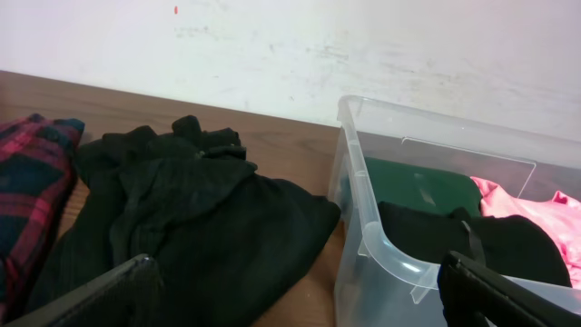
If this photo were rotated 90 degrees counterclockwise, would the green garment at pixel (432, 191) end up nearer the bottom or top?
top

Swinging the camera to the right, is the green garment at pixel (432, 191) lost from view later or earlier than the middle of the current shot?
later

If you cut the picture in two and binned the half without the part of the plaid shirt at pixel (39, 141), which half, right or left, did you bin?
right

